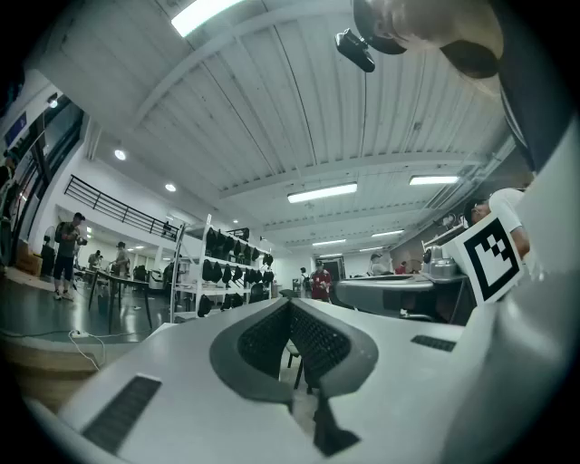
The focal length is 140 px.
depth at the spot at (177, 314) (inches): 57.6
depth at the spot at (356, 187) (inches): 81.9
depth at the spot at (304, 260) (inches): 229.9
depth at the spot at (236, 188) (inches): 98.9
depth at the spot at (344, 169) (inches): 78.0
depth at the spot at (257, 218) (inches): 156.1
